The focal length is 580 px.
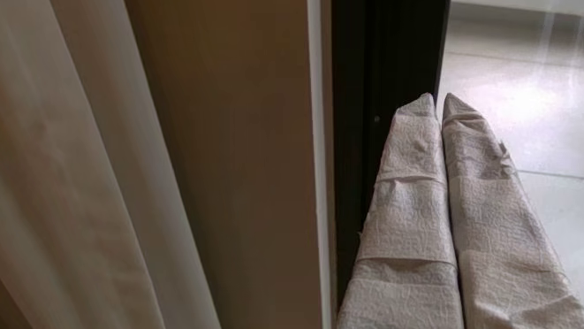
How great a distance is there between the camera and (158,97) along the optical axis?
597 millimetres

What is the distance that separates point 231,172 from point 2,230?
220 mm

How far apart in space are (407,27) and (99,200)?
0.361 m

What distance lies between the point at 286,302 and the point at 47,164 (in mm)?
420

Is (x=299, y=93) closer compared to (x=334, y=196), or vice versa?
(x=299, y=93)

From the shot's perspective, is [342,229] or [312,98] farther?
[342,229]

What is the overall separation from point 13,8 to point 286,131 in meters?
0.262

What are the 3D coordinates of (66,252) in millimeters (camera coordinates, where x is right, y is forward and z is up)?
(-201, 561, -80)

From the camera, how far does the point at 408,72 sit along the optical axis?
0.673 meters

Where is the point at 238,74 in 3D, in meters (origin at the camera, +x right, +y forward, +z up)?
(-0.048, 0.555, 0.084)

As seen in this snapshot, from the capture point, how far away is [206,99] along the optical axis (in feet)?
1.922

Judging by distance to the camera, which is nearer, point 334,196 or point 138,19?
point 138,19

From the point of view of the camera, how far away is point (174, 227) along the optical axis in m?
0.610

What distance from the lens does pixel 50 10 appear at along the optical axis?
0.430 metres

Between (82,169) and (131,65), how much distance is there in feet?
0.312

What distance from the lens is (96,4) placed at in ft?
1.460

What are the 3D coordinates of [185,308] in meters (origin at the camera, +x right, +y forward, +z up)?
(-0.118, 0.690, -0.166)

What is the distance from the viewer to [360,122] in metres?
0.676

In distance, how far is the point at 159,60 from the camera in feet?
1.849

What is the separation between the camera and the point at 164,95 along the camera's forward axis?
59.4 centimetres

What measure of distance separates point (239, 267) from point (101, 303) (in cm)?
20.3
